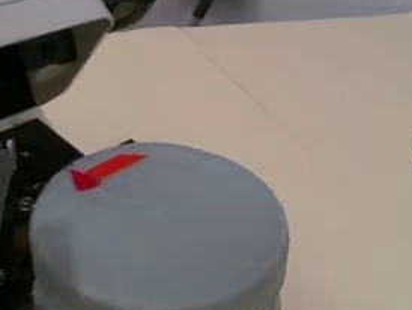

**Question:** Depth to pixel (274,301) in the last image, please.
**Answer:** 115 mm

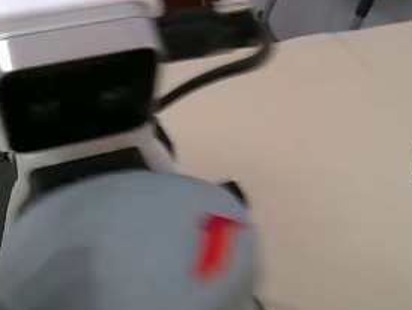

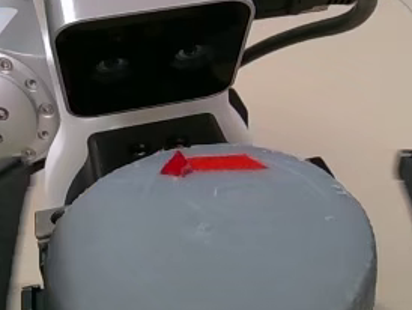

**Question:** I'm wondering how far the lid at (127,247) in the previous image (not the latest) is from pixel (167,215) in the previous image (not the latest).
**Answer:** 10 mm

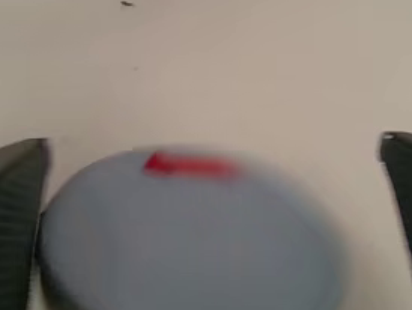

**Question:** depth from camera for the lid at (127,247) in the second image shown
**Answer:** 102 mm

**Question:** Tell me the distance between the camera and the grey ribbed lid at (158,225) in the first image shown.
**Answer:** 112 mm

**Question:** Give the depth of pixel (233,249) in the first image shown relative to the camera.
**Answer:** 110 mm

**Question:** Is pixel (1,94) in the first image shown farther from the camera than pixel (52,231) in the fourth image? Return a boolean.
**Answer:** True

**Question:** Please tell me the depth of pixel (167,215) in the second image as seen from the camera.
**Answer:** 108 mm

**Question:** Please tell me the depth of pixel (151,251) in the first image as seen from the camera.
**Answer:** 107 mm

